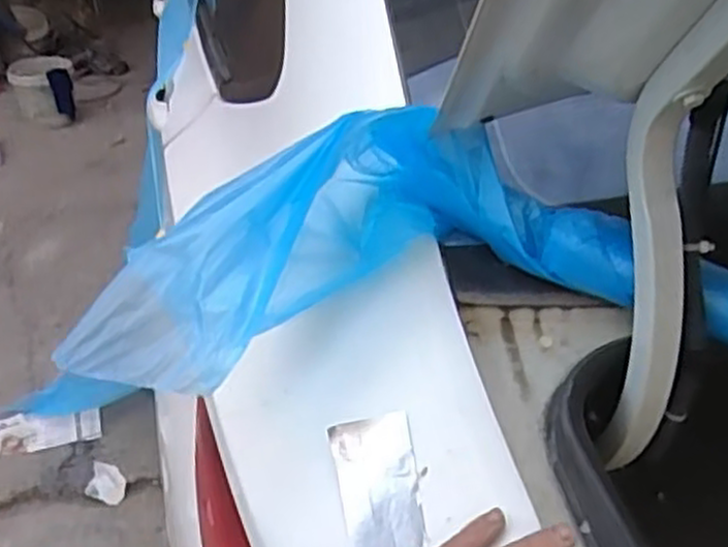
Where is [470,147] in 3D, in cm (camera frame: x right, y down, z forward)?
(7.8, -9.3, 58.3)

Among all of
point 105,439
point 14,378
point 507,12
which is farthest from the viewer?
point 14,378

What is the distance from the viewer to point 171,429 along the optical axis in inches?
69.88

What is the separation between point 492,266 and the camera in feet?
1.94

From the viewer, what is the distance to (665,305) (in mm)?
518

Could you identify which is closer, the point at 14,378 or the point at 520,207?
the point at 520,207

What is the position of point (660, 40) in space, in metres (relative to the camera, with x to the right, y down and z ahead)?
(0.157, -0.123, 0.419)

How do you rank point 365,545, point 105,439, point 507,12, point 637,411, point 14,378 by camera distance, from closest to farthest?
point 507,12
point 365,545
point 637,411
point 105,439
point 14,378

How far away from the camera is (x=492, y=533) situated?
0.42 meters

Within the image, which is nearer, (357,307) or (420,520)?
(420,520)

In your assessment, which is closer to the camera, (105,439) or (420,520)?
(420,520)

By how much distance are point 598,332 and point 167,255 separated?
0.995 feet

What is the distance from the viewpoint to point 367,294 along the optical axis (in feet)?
1.85

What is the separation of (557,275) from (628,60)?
0.546ft

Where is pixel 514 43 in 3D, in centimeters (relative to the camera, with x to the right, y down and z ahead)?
(8.6, -13.0, 45.1)

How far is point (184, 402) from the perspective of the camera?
1762mm

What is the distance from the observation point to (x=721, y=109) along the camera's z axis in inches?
17.53

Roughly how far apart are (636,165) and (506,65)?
98mm

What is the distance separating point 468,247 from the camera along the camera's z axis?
596 mm

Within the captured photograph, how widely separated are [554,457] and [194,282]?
254 mm

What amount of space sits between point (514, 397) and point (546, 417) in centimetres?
2.5

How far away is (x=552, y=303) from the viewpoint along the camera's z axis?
0.57m

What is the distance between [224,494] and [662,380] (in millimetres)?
341
